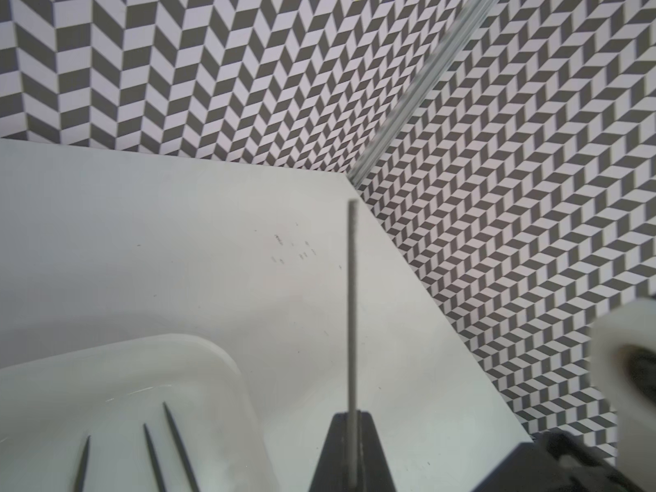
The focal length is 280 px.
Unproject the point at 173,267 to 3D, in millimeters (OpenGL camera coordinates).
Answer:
(-181, -25, -331)

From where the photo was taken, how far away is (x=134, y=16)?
299 mm

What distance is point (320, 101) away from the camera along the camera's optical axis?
1.715 ft

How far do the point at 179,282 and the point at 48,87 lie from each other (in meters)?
0.221

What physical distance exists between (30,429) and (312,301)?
29.1 centimetres

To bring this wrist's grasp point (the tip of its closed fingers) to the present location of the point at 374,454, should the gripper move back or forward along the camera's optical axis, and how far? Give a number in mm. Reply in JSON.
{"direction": "back", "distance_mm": 24}

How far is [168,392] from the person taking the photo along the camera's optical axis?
248 mm

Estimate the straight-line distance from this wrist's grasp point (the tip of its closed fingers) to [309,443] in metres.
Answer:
0.244

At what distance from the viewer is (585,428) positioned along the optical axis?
50.9 cm

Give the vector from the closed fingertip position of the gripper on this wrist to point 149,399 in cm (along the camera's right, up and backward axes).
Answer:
(-15.8, -6.9, -14.6)

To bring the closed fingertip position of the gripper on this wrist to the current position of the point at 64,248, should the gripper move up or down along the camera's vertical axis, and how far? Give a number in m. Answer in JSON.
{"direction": "up", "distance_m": 0.053}

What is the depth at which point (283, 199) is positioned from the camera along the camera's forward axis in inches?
21.12

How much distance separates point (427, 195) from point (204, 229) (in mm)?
507

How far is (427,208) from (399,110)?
227 millimetres

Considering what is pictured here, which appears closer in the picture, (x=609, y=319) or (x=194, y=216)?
(x=609, y=319)

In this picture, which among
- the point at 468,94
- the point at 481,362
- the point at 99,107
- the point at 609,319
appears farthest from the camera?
the point at 481,362

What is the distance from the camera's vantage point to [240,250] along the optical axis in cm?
40.0

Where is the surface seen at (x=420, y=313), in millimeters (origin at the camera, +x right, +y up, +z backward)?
(193, -133, -558)

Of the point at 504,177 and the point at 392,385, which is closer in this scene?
the point at 392,385

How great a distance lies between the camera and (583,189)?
0.477 meters

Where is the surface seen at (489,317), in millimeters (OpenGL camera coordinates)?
(369, -153, -608)

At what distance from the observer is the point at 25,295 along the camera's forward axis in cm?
24.3

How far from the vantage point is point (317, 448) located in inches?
11.36

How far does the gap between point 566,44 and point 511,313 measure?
471 mm

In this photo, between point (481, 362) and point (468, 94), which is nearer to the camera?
point (468, 94)

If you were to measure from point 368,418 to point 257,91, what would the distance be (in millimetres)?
459

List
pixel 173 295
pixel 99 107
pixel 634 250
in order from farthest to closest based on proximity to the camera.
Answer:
pixel 634 250, pixel 99 107, pixel 173 295
